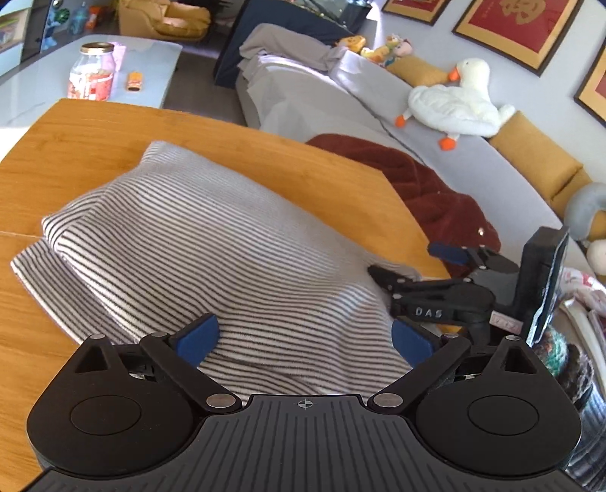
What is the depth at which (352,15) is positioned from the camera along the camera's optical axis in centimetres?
181.6

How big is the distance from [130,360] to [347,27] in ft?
8.989

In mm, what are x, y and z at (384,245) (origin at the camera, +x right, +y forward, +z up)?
(103, 353, 6)

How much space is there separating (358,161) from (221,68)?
189.1cm

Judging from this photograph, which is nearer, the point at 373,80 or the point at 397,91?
the point at 397,91

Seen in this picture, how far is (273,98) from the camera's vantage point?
1115 mm

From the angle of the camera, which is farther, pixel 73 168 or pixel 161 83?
pixel 161 83

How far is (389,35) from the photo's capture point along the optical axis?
1.658 m

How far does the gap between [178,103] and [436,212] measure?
65.59 inches

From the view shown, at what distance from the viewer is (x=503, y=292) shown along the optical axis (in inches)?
7.49

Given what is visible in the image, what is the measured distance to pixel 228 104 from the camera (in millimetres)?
1772

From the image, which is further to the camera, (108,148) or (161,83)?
(161,83)

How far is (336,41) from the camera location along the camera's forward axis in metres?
1.914

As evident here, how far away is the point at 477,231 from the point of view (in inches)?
20.14

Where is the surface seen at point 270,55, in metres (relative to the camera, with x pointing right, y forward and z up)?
(-0.215, 1.508, 1.258)

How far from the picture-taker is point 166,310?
0.132 meters

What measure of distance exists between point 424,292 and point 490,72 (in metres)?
1.554

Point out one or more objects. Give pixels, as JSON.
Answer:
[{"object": "striped garment", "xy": [212, 242]}]
